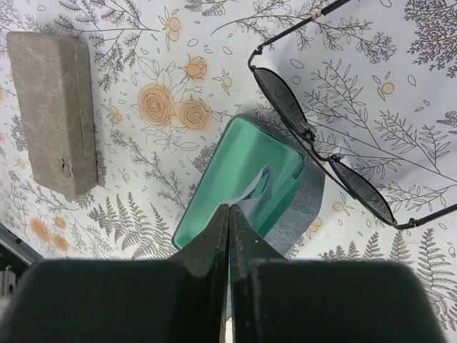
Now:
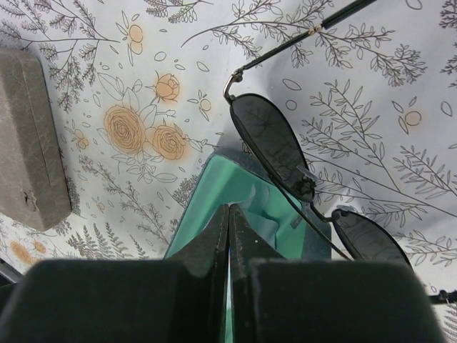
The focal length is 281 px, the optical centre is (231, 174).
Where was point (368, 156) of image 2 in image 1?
[355, 119]
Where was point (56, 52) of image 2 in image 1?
[103, 40]
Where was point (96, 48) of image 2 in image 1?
[138, 36]
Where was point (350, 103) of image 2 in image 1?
[341, 77]
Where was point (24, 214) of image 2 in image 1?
[59, 180]
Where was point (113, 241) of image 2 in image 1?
[134, 211]
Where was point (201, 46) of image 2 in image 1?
[227, 34]
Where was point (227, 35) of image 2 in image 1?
[248, 25]
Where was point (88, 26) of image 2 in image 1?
[135, 18]
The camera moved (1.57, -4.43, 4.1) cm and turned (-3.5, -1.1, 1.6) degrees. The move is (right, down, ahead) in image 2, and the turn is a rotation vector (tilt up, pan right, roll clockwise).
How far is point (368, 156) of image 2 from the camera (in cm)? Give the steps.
Match in image 1: (355, 119)
Lens distortion: small
With the camera's turn undone = (355, 119) rotated by (3.5, 1.1, -1.6) degrees = (361, 97)
Parallax in y = 97 − 156 = -59 px
Pixels from centre = 97 − 174 = -77 px
Depth = (focal length × move down − pixels from centre × move ahead) / parallax = (281 × (-4.43) − (-77) × 4.1) / (-59) = (-1244.83 − (-315.7)) / (-59) = -929.13 / (-59) = 15.7 cm
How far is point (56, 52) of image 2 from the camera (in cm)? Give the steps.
Match in image 1: (103, 40)
Lens distortion: small
With the camera's turn undone = (103, 40) rotated by (3.5, 1.1, -1.6) degrees = (102, 23)
Parallax in x = 102 − 56 = 46 px
Pixels from centre = 102 − 231 = -129 px
Depth = (focal length × move right − pixels from centre × move ahead) / parallax = (281 × 1.57 − (-129) × 4.1) / 46 = (441.17 − (-528.9)) / 46 = 970.07 / 46 = 21.1 cm
